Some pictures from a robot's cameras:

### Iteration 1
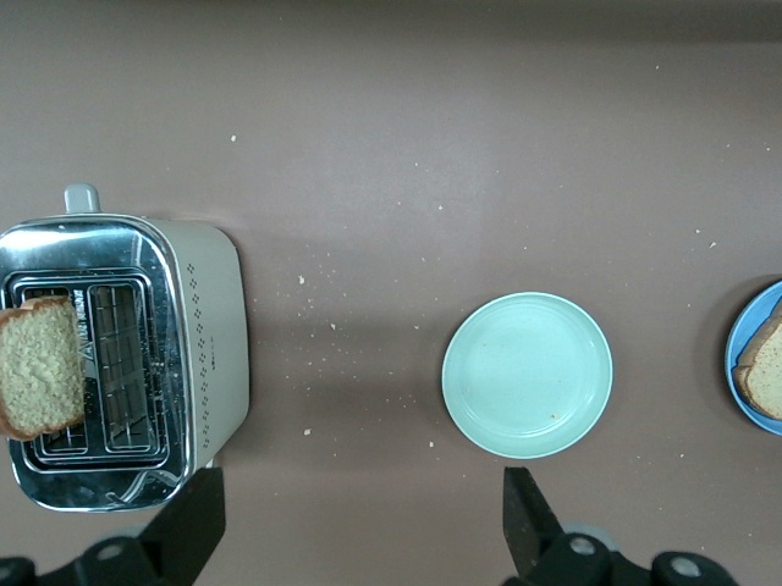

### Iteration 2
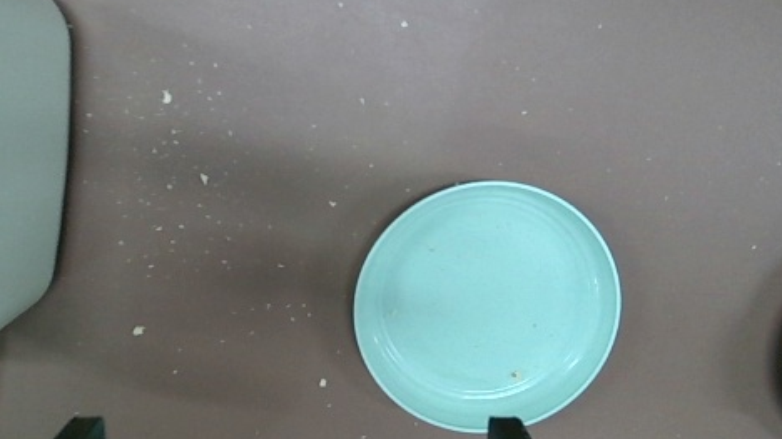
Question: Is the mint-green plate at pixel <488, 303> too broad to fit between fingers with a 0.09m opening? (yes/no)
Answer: yes

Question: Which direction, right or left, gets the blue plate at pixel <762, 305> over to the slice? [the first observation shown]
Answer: left

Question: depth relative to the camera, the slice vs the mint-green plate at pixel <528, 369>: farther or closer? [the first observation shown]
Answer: closer

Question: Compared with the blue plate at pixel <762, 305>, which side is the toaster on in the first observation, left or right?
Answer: left

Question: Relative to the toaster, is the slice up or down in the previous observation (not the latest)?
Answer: down

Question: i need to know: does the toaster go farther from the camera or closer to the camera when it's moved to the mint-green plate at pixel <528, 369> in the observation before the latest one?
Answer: farther

